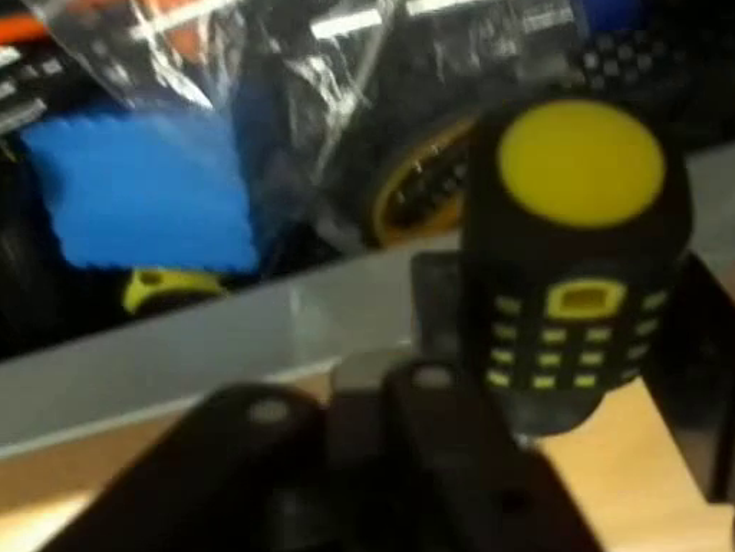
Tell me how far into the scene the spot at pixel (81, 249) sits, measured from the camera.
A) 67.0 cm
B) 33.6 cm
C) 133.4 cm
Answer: B) 33.6 cm
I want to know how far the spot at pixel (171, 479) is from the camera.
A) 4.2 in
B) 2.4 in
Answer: A) 4.2 in
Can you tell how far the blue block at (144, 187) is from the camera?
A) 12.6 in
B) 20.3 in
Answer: A) 12.6 in
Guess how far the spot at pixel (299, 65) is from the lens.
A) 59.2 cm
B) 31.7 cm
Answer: B) 31.7 cm
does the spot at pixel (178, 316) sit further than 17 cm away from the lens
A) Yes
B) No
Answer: A) Yes
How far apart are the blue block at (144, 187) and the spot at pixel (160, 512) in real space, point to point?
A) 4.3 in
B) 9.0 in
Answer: B) 9.0 in
